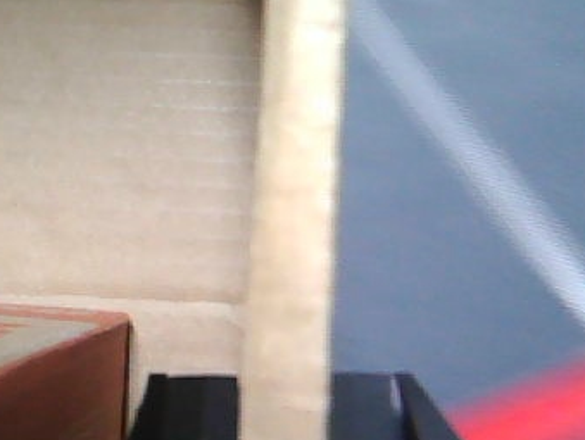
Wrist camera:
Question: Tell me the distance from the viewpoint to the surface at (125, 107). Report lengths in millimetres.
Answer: 252 millimetres

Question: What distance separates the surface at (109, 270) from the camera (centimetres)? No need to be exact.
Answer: 26 centimetres

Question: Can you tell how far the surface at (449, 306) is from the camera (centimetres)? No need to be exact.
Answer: 62 centimetres

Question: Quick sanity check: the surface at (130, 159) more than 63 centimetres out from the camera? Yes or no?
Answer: no

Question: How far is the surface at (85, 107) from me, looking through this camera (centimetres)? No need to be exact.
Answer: 25 centimetres

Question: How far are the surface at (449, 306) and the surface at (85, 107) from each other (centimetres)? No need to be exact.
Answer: 42 centimetres

